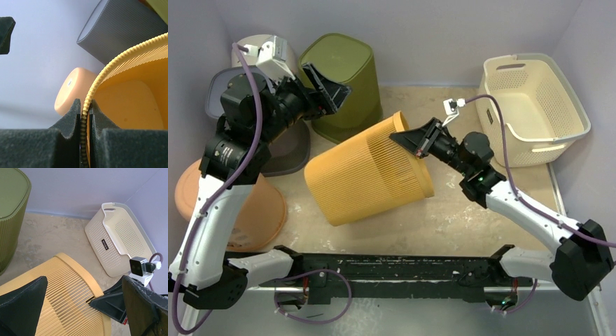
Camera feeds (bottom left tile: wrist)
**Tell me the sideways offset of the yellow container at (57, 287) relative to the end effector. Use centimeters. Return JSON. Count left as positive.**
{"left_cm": 6.4}

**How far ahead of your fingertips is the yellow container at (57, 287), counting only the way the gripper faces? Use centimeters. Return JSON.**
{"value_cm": 7.2}

